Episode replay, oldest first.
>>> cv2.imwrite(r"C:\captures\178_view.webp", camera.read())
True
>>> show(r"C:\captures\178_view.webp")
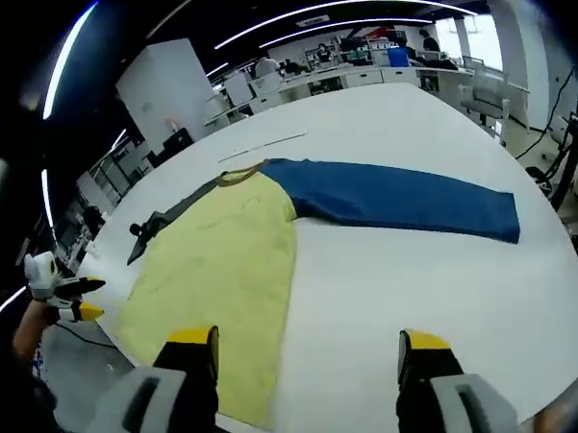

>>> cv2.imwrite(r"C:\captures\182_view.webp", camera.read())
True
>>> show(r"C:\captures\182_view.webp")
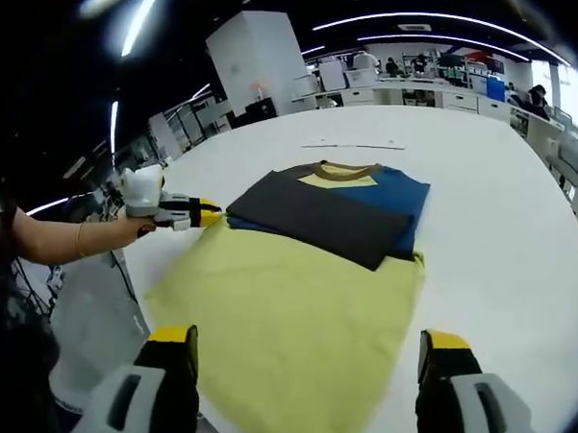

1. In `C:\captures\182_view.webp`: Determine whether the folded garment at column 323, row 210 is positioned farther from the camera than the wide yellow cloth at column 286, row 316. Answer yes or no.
Yes.
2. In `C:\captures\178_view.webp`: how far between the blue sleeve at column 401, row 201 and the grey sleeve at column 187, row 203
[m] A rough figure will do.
Around 0.46 m.
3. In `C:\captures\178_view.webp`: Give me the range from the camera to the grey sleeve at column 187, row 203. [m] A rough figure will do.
Around 0.46 m.
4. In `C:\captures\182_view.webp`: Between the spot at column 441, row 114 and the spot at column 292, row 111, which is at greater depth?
The spot at column 292, row 111.
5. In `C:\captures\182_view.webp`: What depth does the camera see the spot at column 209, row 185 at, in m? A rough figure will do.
Around 0.59 m.
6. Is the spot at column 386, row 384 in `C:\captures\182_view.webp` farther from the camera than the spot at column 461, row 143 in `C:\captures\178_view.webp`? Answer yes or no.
No.
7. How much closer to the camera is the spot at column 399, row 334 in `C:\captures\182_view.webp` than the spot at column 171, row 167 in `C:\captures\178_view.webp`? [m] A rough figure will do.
0.85 m.
